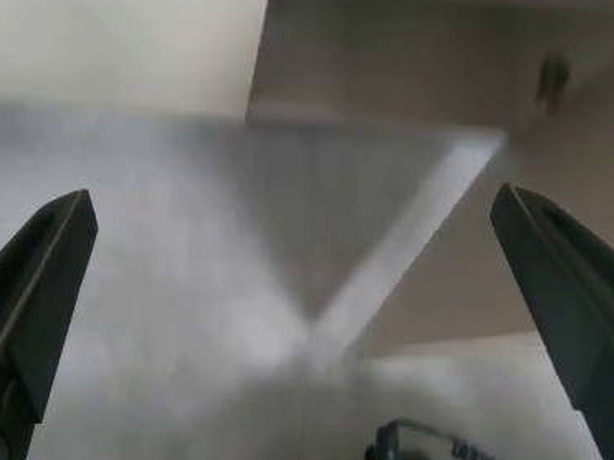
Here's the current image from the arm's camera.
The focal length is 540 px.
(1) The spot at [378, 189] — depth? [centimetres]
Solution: 85.9
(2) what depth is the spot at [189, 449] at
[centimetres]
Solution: 73.4
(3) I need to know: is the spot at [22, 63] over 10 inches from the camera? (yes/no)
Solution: yes
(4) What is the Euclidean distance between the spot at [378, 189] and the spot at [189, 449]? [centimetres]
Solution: 47.8
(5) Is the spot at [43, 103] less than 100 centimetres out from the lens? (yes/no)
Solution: yes
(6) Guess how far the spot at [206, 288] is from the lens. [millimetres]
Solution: 784
